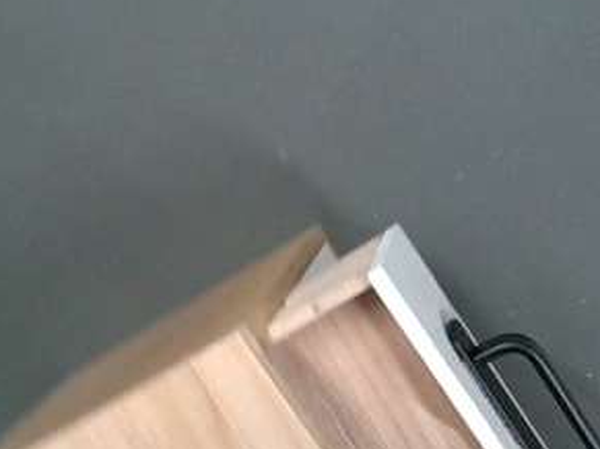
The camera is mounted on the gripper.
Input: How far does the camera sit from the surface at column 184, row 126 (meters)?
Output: The surface at column 184, row 126 has a depth from the camera of 0.587 m.
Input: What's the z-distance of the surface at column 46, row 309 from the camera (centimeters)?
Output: In this image, the depth of the surface at column 46, row 309 is roughly 65.1 cm.
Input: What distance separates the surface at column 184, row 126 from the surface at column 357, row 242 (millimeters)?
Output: Going straight from the surface at column 184, row 126 to the surface at column 357, row 242 covers 151 mm.
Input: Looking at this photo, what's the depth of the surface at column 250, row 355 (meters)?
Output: Along the camera's viewing axis, the surface at column 250, row 355 is 0.382 m out.
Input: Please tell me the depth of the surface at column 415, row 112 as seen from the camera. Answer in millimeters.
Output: In this image, the depth of the surface at column 415, row 112 is roughly 549 mm.
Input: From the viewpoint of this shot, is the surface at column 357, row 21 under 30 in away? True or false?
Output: True
